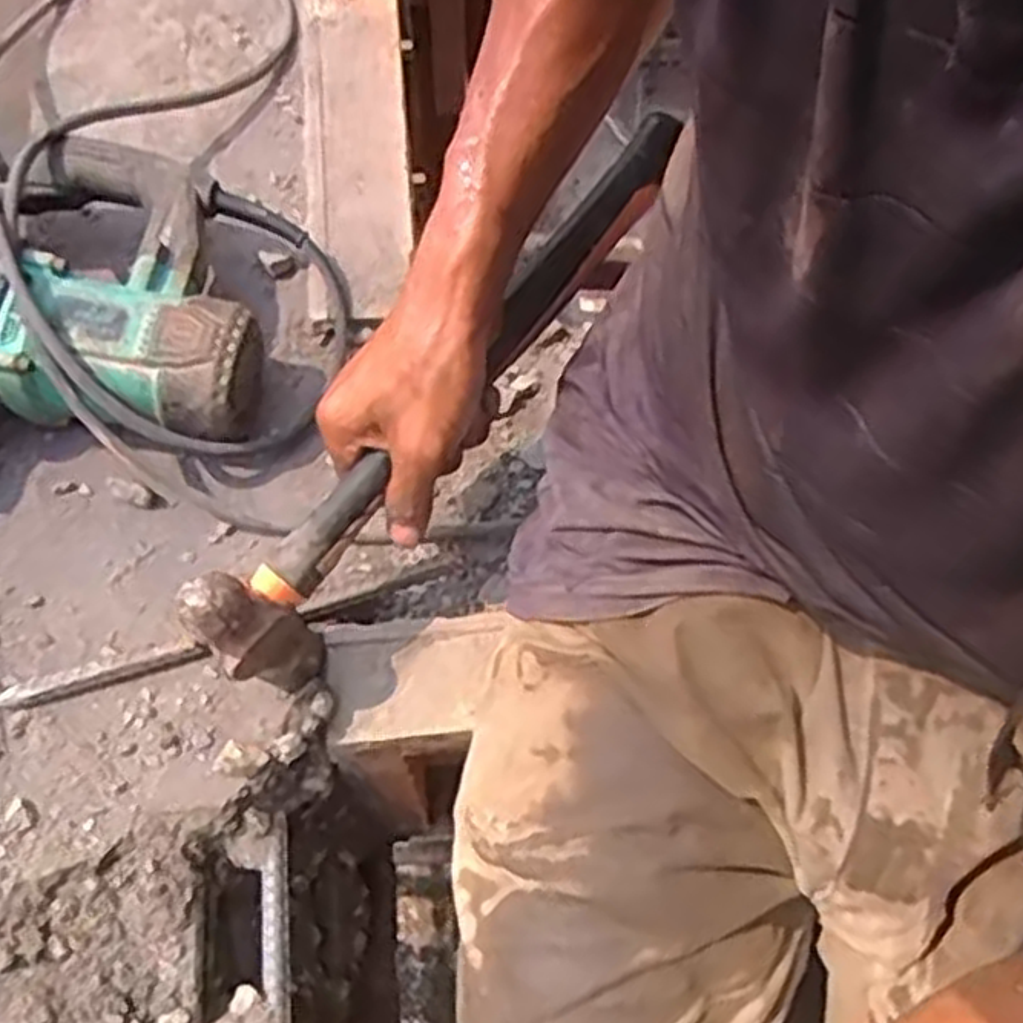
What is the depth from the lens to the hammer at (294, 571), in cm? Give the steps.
Edges: (683, 123), (183, 626)
Actual span across the line of sight ≈ 36.7 cm
Apparent span = sqrt((683 - 183)^2 + (626 - 123)^2) = 709 px
Focal length ≈ 1010 px
Distance from the camera = focal length * actual span / apparent span = 1010 * 36.7 / 709 = 52.3 cm
